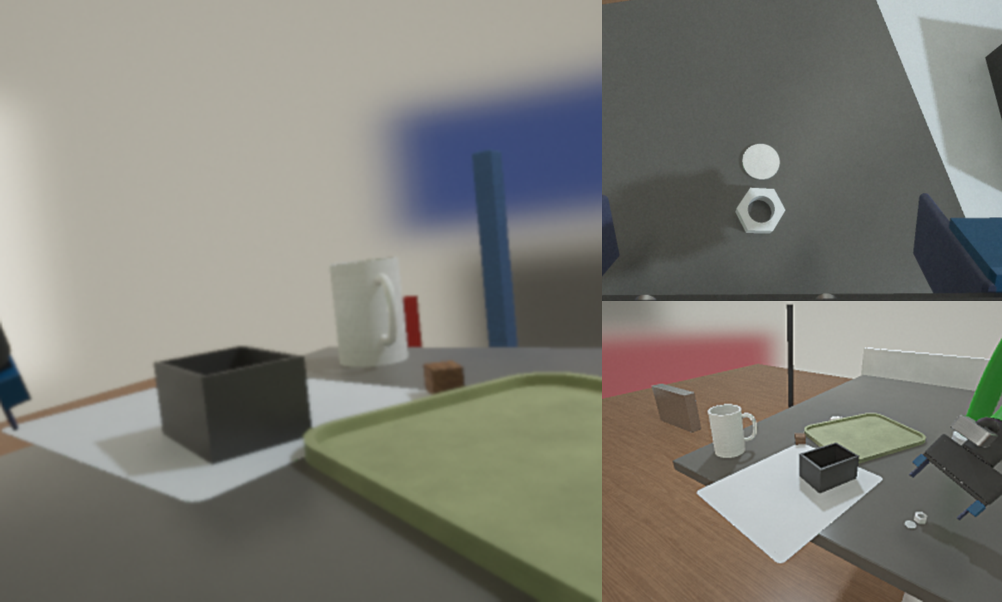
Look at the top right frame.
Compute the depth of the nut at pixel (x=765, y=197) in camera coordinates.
Approximately 16.1 cm.
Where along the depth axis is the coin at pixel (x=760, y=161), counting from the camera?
Approximately 17.2 cm.
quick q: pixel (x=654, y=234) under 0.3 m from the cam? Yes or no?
Yes.
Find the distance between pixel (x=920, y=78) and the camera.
Approximately 21.8 cm.
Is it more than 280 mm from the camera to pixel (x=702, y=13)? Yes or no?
No.
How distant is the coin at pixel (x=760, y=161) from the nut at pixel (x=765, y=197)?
Approximately 2.0 cm.
